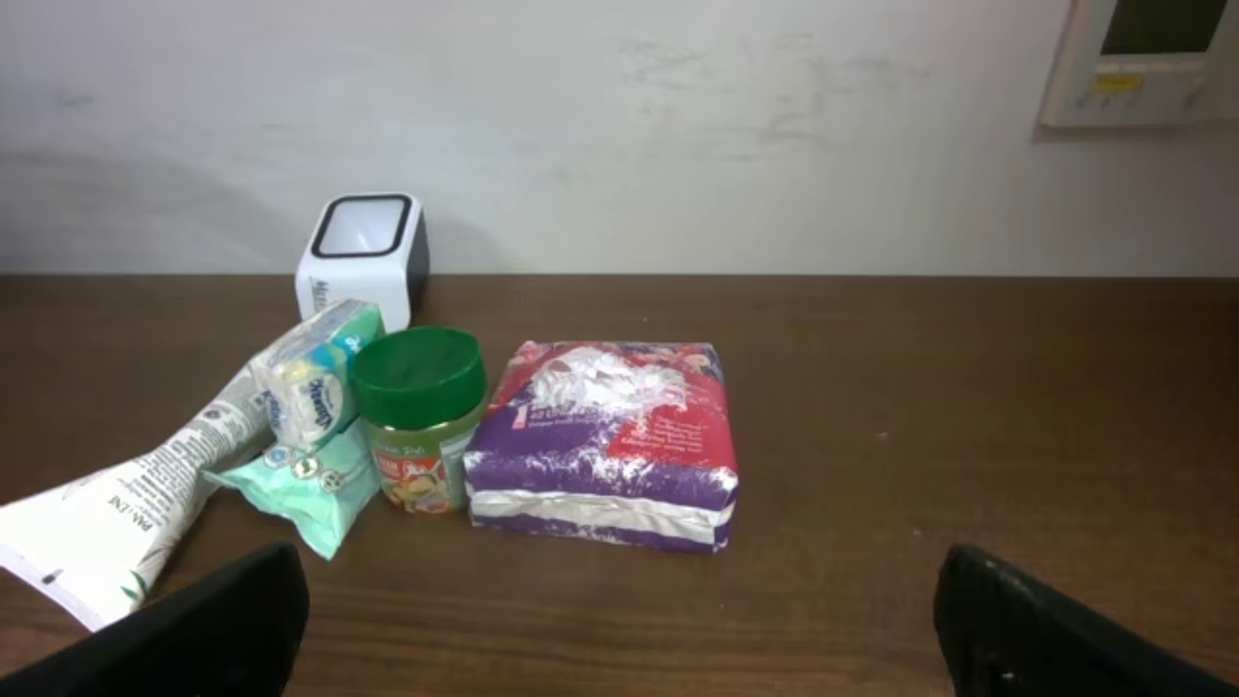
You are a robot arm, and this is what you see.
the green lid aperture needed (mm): 62
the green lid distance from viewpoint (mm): 314
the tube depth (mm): 277
